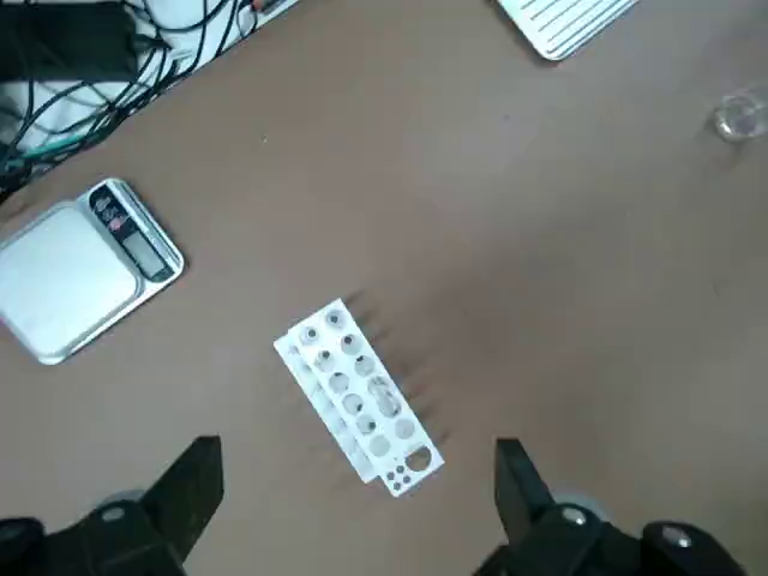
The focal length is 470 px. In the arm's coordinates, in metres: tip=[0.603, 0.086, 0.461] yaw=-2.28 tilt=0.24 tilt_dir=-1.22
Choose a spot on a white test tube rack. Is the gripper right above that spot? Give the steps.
White test tube rack: at (359, 396)
Spot straight below the gripper: (345, 366)
Gap right in the picture ≈ 0.015 m
Gap up in the picture ≈ -0.033 m
Picture right, in the arm's axes = (cos(yaw), sin(yaw)) = (cos(-2.28), sin(-2.28)) = (-0.651, -0.759)
Picture up, in the arm's axes = (-sin(yaw), cos(yaw)) = (0.759, -0.651)
Move = gap right * picture right + gap up * picture up = 0.015 * (-0.651, -0.759) + (-0.033) * (0.759, -0.651) = (-0.035, 0.010) m
Target = tip + move = (0.603, 0.086) + (-0.035, 0.010) = (0.568, 0.096) m
Length of the move = sqrt((-0.035)^2 + 0.010^2) = 0.036 m
Lined up (within 0.02 m)? 0.036 >= 0.02, so no
